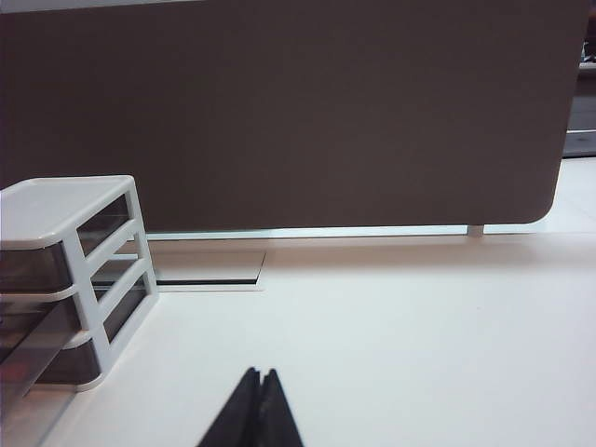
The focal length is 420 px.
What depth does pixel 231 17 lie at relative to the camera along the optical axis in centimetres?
50.7

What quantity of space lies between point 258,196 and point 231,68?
182 millimetres

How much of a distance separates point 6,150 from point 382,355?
58.1 centimetres

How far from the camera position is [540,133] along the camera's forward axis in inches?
22.00

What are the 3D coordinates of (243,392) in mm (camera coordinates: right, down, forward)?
(-12, 35, 86)

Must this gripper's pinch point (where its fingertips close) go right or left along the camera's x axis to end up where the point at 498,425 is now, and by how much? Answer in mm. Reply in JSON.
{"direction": "right", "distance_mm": 163}

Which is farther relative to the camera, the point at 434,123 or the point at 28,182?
the point at 434,123

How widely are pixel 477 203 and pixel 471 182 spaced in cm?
3.6

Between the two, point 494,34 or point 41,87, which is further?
point 41,87

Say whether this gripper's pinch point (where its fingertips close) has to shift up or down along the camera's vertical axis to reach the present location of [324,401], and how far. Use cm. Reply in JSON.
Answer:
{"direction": "down", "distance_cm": 11.8}

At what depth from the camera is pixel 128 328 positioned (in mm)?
461

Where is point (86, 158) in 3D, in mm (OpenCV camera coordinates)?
(-308, -90, 604)

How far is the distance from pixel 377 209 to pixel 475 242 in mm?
155

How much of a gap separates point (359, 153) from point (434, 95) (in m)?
0.12

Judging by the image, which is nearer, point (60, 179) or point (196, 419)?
point (196, 419)

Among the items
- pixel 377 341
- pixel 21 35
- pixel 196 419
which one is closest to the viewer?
pixel 196 419

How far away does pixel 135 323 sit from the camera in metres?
0.48

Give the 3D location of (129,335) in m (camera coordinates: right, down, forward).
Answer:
(-0.188, 0.123, 0.460)

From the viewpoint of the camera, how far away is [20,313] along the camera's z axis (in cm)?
37.1

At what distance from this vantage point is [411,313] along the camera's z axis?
1.567 feet

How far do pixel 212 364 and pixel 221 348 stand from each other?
2.3cm

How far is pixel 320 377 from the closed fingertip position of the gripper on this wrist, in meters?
0.32

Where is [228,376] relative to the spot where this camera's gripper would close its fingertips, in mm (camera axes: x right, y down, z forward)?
(-62, 109, 306)

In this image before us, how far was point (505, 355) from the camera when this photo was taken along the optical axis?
1.341 feet

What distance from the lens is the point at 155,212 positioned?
2.114 feet

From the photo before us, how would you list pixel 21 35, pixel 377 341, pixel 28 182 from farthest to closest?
pixel 21 35 > pixel 28 182 > pixel 377 341

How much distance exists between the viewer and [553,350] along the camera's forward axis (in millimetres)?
410
